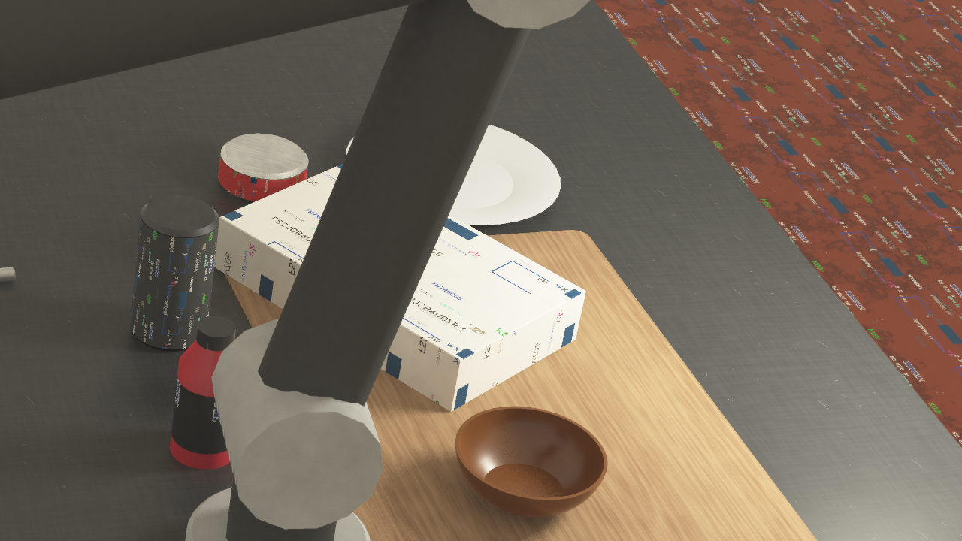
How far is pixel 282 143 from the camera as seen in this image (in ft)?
7.313

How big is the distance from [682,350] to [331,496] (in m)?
0.548

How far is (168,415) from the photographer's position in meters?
1.883

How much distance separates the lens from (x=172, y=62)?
2.410m

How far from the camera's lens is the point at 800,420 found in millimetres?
2024

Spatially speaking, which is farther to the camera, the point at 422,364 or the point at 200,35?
the point at 422,364

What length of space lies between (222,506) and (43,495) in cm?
14.6

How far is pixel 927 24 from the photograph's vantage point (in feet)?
15.290

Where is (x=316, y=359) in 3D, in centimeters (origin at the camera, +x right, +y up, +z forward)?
(-11.5, -6.2, 159.4)

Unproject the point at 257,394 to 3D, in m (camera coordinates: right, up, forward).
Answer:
(-0.158, -0.088, 1.620)

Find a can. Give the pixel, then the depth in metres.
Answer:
(260, 166), 2.184 metres

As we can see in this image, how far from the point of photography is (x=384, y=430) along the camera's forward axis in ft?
6.269

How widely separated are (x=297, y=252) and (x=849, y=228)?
2.019 metres

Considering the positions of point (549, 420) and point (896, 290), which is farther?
point (896, 290)

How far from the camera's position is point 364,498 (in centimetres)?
164.4

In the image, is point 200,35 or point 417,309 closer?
point 200,35

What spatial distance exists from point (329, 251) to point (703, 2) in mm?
3105

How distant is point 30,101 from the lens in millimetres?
2293

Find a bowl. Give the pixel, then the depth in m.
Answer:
(530, 460), 1.895 m
